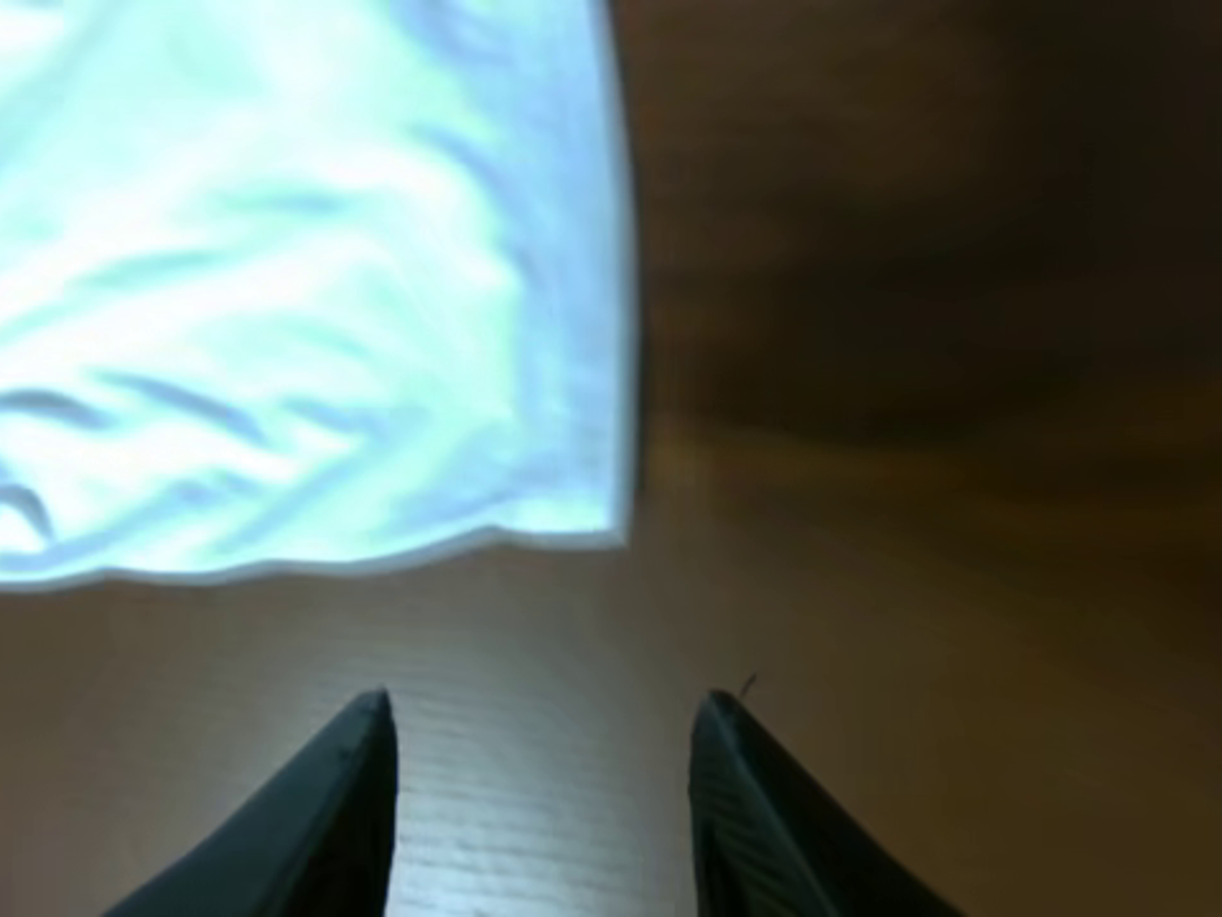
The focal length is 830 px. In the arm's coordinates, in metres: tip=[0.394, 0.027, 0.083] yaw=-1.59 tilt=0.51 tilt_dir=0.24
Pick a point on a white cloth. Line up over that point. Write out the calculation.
White cloth: at (187, 253)
Going straight down, the gripper lands at: (604, 638)
Offset right in the image: about -0.104 m
Offset up in the image: about 0.091 m
Image right, in the arm's axes = (cos(yaw), sin(yaw)) = (cos(-1.59), sin(-1.59)) = (-0.019, -1.000)
Image up, in the arm's axes = (-sin(yaw), cos(yaw)) = (1.000, -0.019)
Move = offset right * image right + offset up * image up = -0.104 * (-0.019, -1.000) + 0.091 * (1.000, -0.019) = (0.093, 0.102) m
Goal = tip + move = (0.394, 0.027) + (0.093, 0.102) = (0.487, 0.129) m
Distance to move = sqrt(0.093^2 + 0.102^2) = 0.138 m
Lined up already (within 0.02 m)? 0.138 >= 0.02, so no
